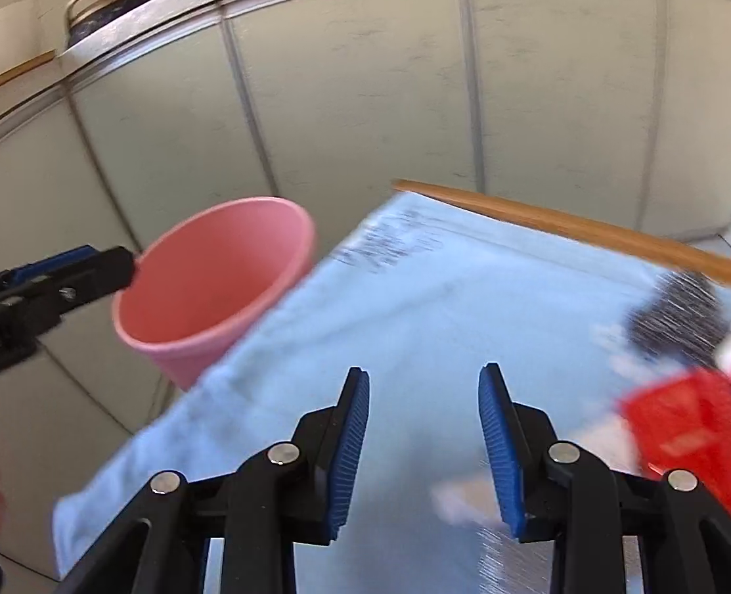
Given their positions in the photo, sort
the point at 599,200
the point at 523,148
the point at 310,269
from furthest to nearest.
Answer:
1. the point at 599,200
2. the point at 523,148
3. the point at 310,269

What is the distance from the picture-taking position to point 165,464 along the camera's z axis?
226mm

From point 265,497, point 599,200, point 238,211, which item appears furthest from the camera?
point 599,200

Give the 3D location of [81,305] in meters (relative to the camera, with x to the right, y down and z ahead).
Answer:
(-0.122, 0.006, 0.142)

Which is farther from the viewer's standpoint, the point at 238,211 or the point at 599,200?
the point at 599,200

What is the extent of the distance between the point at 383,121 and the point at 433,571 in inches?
26.39

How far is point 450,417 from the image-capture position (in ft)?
0.725

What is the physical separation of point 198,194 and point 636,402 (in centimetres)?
80.7

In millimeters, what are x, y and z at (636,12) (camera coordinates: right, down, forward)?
(471, -516, 469)

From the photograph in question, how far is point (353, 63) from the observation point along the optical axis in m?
0.593

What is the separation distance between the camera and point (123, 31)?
0.507m

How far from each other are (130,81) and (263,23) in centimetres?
28.3

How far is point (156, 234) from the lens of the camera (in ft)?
2.705

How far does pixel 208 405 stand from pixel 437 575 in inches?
6.95

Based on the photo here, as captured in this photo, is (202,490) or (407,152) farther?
(407,152)

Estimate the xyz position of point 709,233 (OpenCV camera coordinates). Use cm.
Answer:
(94.3, -16.4, 80.9)

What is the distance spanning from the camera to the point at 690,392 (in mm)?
149

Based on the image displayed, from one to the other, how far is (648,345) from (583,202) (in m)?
0.688

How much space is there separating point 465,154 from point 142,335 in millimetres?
616

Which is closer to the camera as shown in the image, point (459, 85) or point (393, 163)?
point (459, 85)

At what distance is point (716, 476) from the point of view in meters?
0.120

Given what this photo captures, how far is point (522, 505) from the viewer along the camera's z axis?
67 mm

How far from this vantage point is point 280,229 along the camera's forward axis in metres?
0.443
